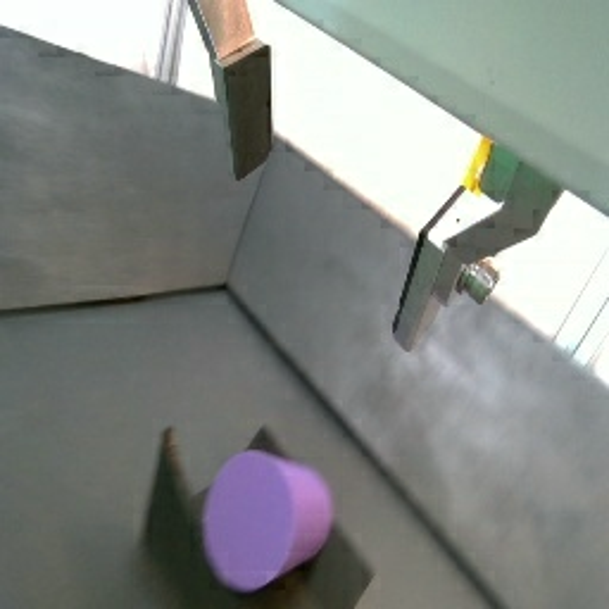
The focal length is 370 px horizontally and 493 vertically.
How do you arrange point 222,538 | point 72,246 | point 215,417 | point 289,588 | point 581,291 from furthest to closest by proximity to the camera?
point 581,291 > point 72,246 > point 215,417 > point 289,588 > point 222,538

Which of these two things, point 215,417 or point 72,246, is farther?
point 72,246

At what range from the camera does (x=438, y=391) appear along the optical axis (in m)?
0.401

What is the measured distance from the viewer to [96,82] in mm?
408

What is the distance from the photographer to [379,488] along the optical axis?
37.1cm

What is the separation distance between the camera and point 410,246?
0.479 m

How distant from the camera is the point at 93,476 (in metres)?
0.266

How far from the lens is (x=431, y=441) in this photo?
0.383 metres

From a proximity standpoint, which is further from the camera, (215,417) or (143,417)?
(215,417)

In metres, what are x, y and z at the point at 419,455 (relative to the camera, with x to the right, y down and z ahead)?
(0.126, 0.114, 0.380)

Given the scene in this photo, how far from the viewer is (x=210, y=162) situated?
1.689 feet

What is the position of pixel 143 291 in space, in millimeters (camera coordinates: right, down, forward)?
(-177, -14, 428)

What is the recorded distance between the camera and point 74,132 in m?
0.387

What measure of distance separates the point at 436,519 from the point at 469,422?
83 millimetres

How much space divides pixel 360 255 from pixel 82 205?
325 mm

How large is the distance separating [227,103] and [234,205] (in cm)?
40.9

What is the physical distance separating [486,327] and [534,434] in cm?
9.6

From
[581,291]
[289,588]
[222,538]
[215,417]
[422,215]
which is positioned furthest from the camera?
[422,215]

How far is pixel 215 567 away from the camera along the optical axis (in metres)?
0.196

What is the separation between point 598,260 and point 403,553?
360 millimetres

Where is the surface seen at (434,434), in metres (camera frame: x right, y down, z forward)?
(0.142, 0.099, 0.385)

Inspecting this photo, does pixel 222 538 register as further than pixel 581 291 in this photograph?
No

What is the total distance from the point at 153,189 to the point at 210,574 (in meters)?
0.351
